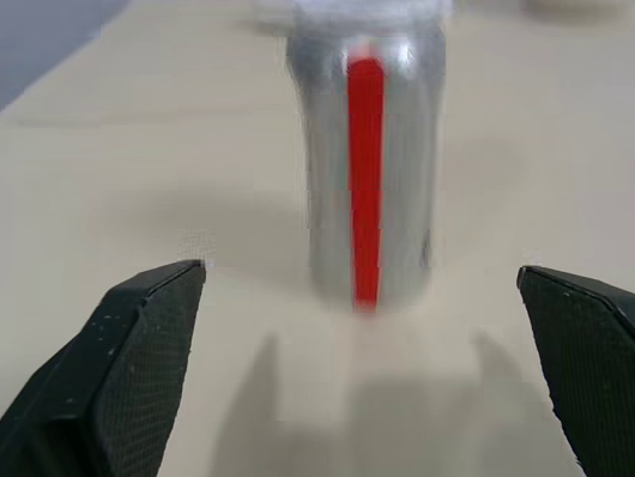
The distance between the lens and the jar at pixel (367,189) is 15.2 cm.
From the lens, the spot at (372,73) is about 13.2 cm away.
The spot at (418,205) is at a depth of 16.2 cm.
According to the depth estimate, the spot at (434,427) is 13.9 cm from the camera.
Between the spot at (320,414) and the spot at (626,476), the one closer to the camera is the spot at (626,476).
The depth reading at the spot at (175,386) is 8.5 cm.
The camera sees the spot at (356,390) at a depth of 15.2 cm.
